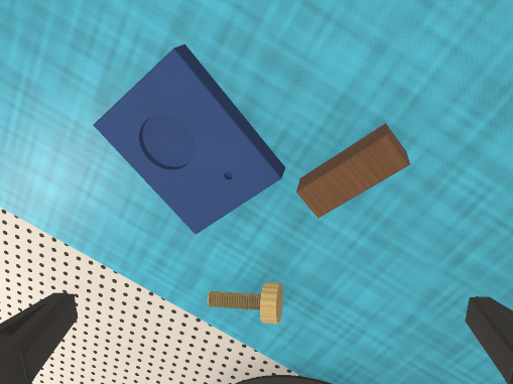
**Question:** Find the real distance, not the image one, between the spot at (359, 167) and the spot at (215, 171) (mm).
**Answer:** 74

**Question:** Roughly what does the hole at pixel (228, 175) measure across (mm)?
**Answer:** 5

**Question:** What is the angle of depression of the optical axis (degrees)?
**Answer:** 59

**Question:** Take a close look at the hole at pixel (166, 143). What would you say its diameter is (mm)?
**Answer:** 31

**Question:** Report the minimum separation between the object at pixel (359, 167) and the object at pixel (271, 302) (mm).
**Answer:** 59

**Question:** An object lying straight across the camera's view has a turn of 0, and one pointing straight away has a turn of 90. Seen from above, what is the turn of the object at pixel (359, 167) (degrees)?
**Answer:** 41

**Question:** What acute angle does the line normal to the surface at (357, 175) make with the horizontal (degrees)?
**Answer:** 90

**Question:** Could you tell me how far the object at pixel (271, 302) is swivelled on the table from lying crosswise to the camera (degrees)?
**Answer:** 6

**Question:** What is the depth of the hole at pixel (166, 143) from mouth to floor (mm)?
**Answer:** 4

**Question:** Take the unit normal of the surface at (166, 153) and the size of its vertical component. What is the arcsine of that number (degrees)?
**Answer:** 90

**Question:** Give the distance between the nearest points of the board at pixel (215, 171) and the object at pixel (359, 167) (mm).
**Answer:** 10

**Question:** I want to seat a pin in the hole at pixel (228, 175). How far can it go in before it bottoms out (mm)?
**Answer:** 3

